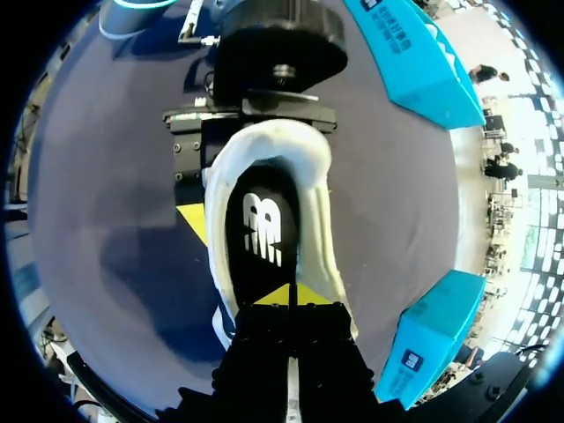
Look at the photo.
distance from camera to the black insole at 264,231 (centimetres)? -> The black insole at 264,231 sits about 14.3 centimetres away.
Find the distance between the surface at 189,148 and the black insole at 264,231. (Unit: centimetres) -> Straight line: 8.4 centimetres.
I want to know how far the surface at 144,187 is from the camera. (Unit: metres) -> It's about 0.132 metres away.
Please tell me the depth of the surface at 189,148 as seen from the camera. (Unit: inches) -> Roughly 4.1 inches from the viewpoint.
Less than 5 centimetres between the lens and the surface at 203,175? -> nope
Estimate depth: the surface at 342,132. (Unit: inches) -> Looks like 8.3 inches.
